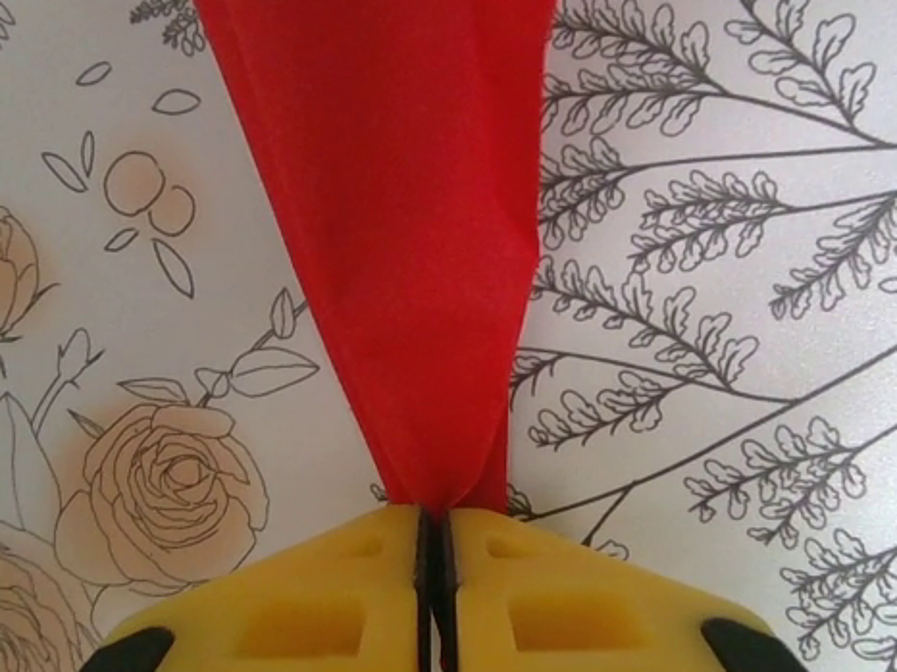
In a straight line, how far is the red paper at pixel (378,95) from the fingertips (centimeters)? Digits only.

5.5

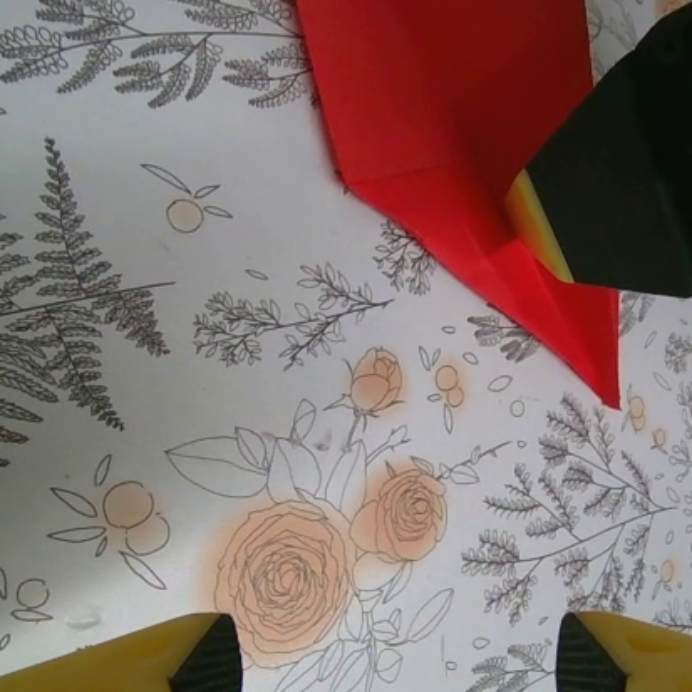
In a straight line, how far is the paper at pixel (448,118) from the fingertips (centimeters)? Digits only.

15.9

